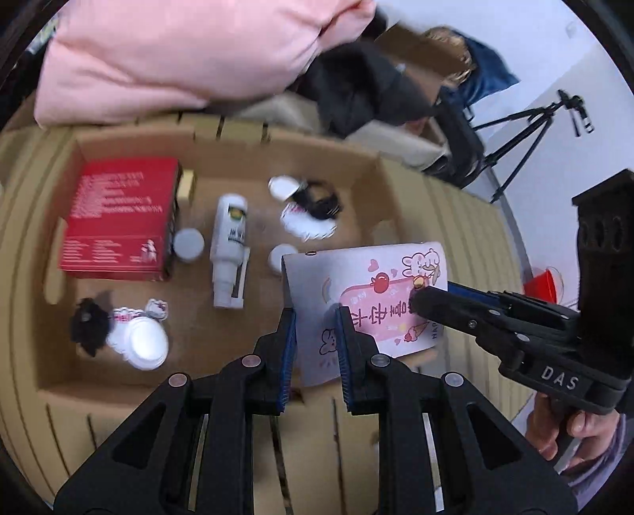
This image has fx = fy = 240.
What's the camera's distance to the white bottle near (230, 246)? (Unit: cm)
18.3 centimeters
Tell which is farther away: the red carton near (119, 218) or the open cardboard box near (373, 186).
the open cardboard box
Of pixel (177, 175) and pixel (224, 124), which is a longer way from the camera?
pixel (224, 124)
How much distance separates the camera from pixel (214, 378)? (Unit: cm)
6.9 centimeters
